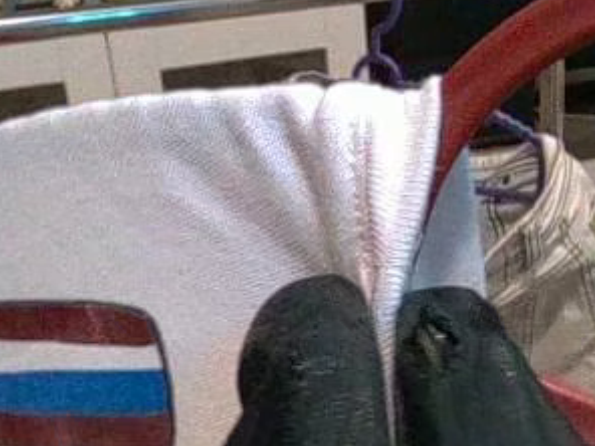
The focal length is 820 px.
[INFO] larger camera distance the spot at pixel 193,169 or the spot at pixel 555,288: The spot at pixel 555,288.
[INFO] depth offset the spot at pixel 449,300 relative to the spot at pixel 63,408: -0.049 m.
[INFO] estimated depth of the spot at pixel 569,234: 0.595 m.
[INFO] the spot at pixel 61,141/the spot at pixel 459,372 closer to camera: The spot at pixel 459,372.
